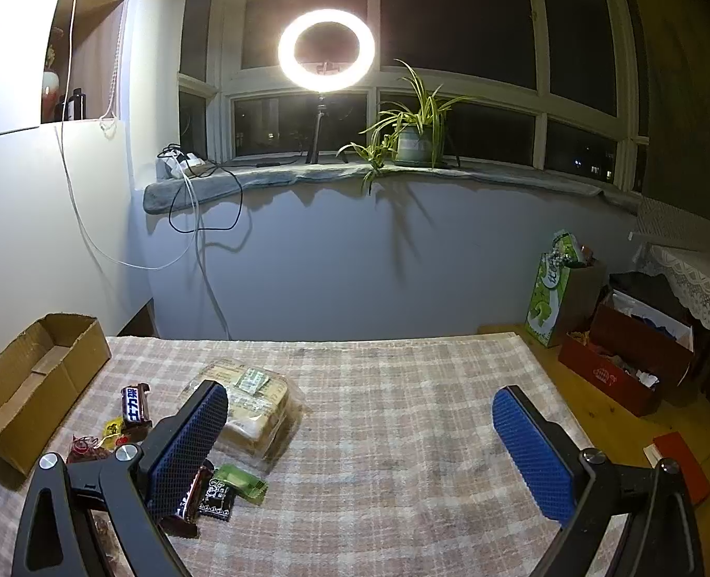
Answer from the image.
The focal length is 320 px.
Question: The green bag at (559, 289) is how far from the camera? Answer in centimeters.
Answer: 72.1 cm

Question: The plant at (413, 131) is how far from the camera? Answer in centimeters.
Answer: 67.4 cm

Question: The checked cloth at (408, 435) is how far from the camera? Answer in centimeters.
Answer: 28.6 cm

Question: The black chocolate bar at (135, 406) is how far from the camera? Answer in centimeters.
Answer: 27.4 cm

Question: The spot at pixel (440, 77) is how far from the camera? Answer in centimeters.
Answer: 123.8 cm

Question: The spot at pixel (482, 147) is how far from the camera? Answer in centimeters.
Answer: 140.3 cm

